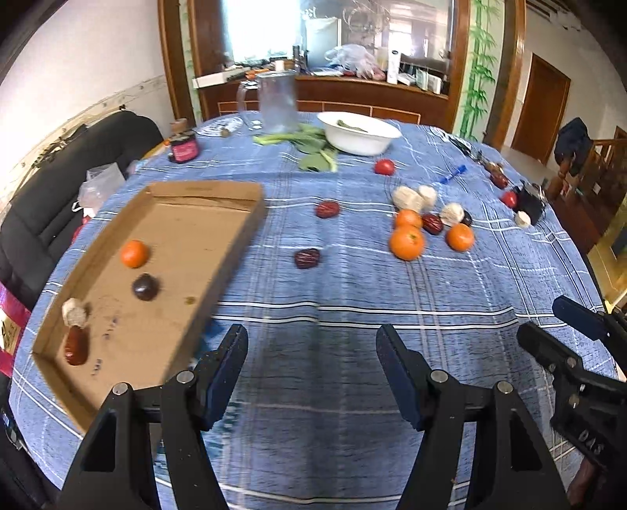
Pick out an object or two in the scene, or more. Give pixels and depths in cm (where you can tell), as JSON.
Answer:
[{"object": "red date", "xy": [77, 345]}, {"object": "dark round fruit", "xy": [145, 287], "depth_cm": 19.1}, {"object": "pale chunk", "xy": [74, 312]}, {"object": "cardboard tray", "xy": [220, 274], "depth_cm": 19.2}, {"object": "blue checked tablecloth", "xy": [352, 290], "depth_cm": 21.4}, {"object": "white bowl", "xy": [359, 133], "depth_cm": 33.2}]

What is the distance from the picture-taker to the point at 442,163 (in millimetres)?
395

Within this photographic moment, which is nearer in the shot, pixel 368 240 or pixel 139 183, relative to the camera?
pixel 368 240

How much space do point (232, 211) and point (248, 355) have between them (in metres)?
0.19

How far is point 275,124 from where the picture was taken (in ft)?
1.39

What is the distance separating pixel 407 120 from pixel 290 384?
1013mm

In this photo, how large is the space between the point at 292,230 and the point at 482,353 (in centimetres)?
23.2

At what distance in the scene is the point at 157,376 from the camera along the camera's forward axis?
154mm

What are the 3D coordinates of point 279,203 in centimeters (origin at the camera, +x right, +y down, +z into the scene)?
(-4.2, -7.8, 30.2)

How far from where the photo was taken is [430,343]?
0.18 metres

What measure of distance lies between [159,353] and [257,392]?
0.310 ft

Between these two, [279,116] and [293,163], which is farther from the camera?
[279,116]

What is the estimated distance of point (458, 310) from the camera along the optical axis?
0.647 feet

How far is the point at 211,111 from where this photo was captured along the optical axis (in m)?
1.04

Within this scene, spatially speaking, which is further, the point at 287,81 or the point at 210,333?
the point at 287,81

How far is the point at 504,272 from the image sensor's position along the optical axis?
0.22 metres

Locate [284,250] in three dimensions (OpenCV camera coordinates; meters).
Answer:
(-0.029, -0.014, 0.248)

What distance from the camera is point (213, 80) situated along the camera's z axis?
0.83 meters
